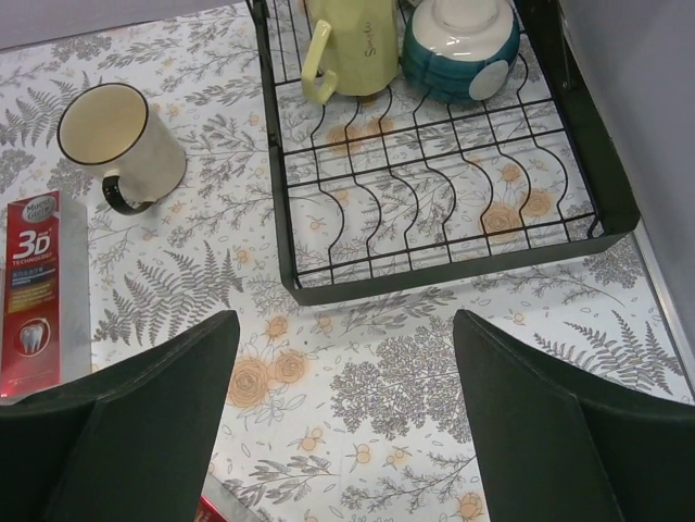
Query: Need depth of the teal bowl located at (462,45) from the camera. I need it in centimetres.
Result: 38.0
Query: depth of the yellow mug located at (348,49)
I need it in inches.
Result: 15.2
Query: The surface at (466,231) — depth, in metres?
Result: 0.406
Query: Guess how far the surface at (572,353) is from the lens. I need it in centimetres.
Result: 36.5
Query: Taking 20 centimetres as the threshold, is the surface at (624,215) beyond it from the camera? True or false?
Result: True.
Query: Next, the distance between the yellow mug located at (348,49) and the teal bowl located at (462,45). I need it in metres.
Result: 0.103
